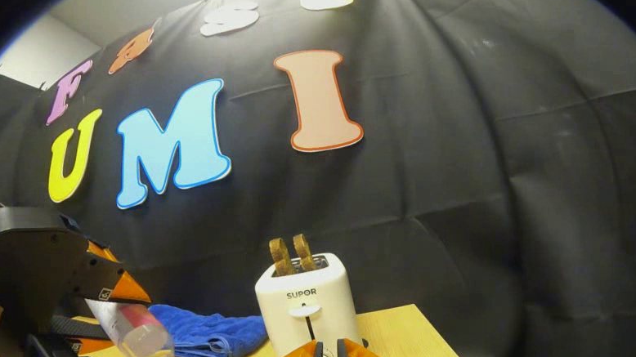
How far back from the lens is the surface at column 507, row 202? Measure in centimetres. 38.6 centimetres
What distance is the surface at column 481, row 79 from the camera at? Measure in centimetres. 43.2 centimetres
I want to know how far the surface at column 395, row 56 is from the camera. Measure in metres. 0.617 metres
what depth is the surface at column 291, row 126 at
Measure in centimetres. 58.0 centimetres
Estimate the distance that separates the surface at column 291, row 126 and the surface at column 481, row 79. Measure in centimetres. 43.4 centimetres
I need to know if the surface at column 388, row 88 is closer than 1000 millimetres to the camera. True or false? true
